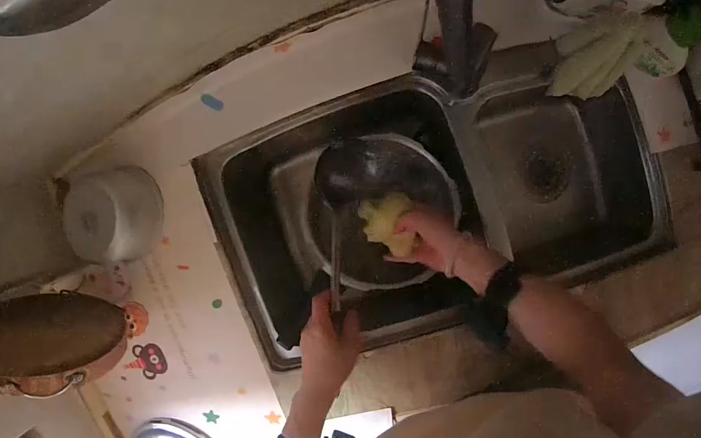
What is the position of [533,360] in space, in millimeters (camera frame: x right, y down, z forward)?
(215, 148, 381)

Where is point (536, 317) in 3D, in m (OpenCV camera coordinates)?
(0.211, 0.098, 0.384)

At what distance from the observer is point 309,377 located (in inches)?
16.06

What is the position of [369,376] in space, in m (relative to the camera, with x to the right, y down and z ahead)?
(0.034, 0.240, 0.557)

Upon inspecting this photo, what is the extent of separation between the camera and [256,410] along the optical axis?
0.568 meters

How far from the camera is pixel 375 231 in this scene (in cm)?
54.7

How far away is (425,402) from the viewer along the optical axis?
0.526 metres

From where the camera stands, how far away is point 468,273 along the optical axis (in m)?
0.457

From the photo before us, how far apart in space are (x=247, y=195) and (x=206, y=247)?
204 millimetres

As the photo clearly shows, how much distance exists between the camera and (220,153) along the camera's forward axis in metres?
0.560

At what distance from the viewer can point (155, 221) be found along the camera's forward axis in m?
0.565

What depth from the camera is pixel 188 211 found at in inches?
22.00

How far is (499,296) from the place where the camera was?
1.364ft
